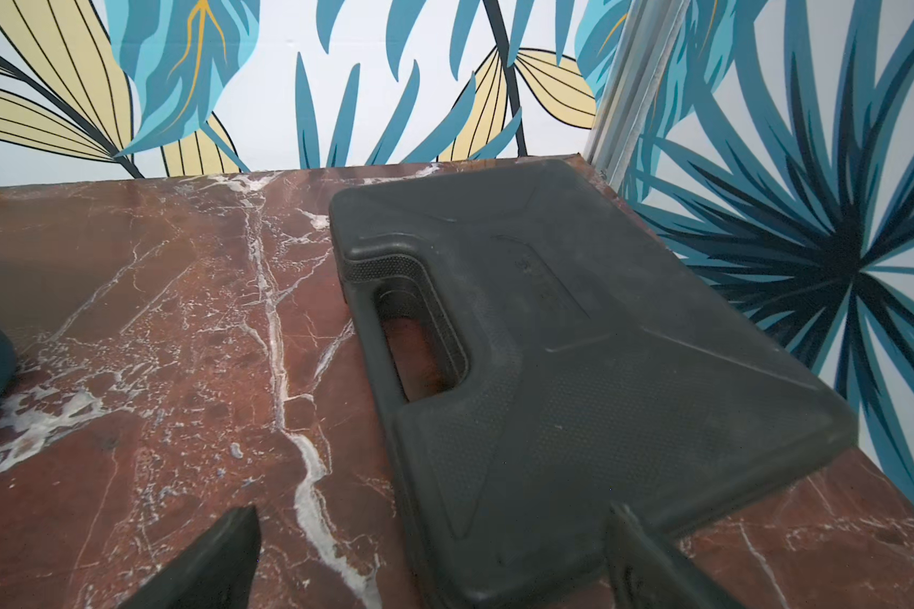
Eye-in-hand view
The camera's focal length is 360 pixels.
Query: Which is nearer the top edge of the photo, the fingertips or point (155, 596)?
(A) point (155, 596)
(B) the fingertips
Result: B
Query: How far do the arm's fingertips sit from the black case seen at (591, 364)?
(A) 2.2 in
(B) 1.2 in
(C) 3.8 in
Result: C
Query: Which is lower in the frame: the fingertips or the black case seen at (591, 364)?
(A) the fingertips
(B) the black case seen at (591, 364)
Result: A
